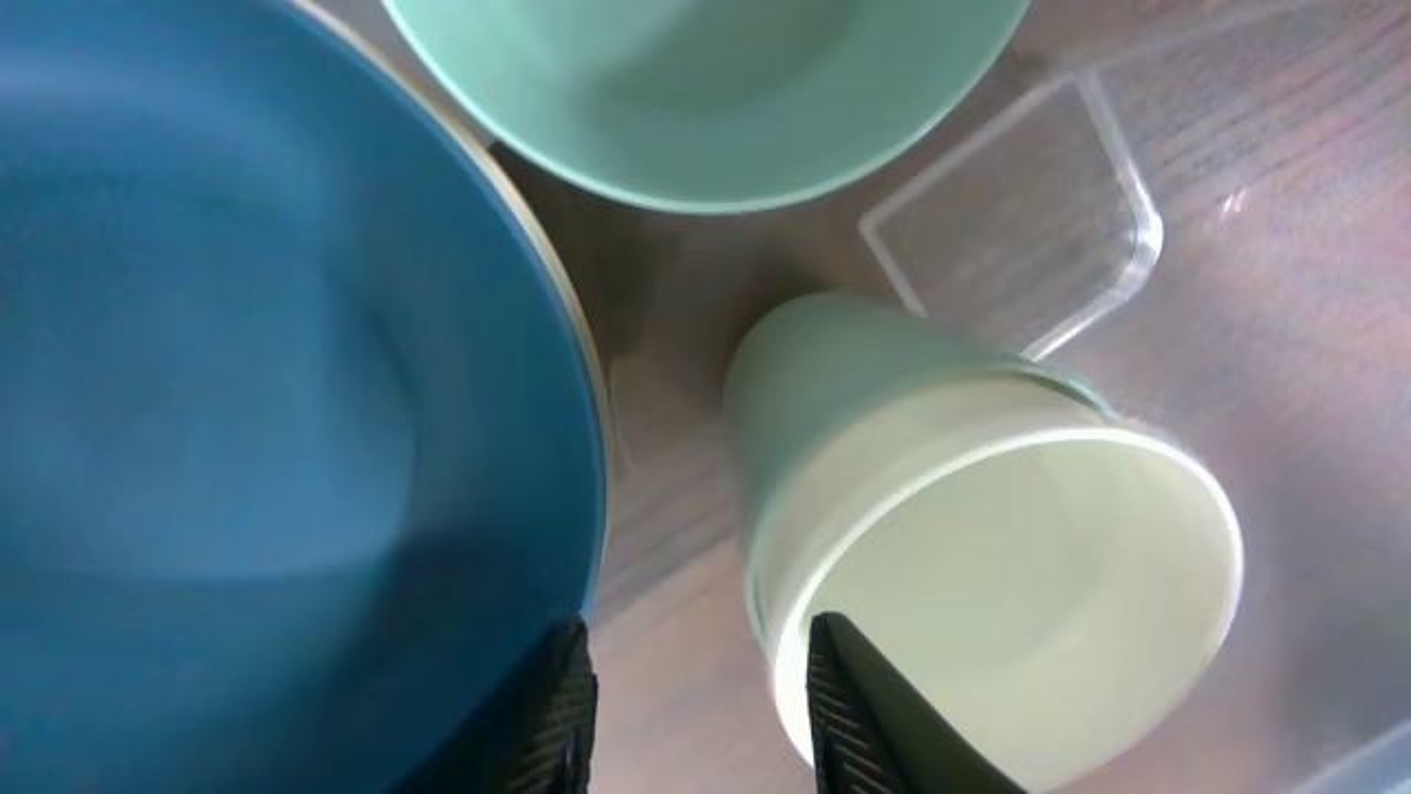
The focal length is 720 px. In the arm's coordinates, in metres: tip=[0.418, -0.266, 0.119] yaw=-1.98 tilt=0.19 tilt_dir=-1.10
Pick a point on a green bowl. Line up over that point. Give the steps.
Green bowl: at (702, 106)
Spot straight below the gripper: (653, 386)
Gap right in the image ≈ 0.010 m
Gap up in the image ≈ 0.074 m
Image right, in the arm's axes = (cos(yaw), sin(yaw)) = (cos(-1.98), sin(-1.98)) = (-0.398, -0.917)
Image up, in the arm's axes = (-sin(yaw), cos(yaw)) = (0.917, -0.398)
Move = gap right × image right + gap up × image up = 0.010 × (-0.398, -0.917) + 0.074 × (0.917, -0.398) = (0.064, -0.039) m
Target = tip + move = (0.418, -0.266) + (0.064, -0.039) = (0.482, -0.305) m
Length of the move = √(0.064² + (-0.039)²) = 0.075 m
Already lined up (within 0.02 m)? 0.075 ≥ 0.02, so no
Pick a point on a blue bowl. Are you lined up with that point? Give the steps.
Blue bowl: at (305, 473)
Spot straight below the gripper: (653, 386)
Gap right in the image ≈ -0.089 m
Gap up in the image ≈ -0.013 m
Image right, in the arm's axes = (cos(yaw), sin(yaw)) = (cos(-1.98), sin(-1.98)) = (-0.398, -0.917)
Image up, in the arm's axes = (-sin(yaw), cos(yaw)) = (0.917, -0.398)
Move = gap right × image right + gap up × image up = -0.089 × (-0.398, -0.917) + (-0.013) × (0.917, -0.398) = (0.024, 0.087) m
Target = tip + move = (0.418, -0.266) + (0.024, 0.087) = (0.442, -0.179) m
Length of the move = √(0.024² + 0.087²) = 0.090 m
Lined up (within 0.02 m)? 0.090 ≥ 0.02, so no
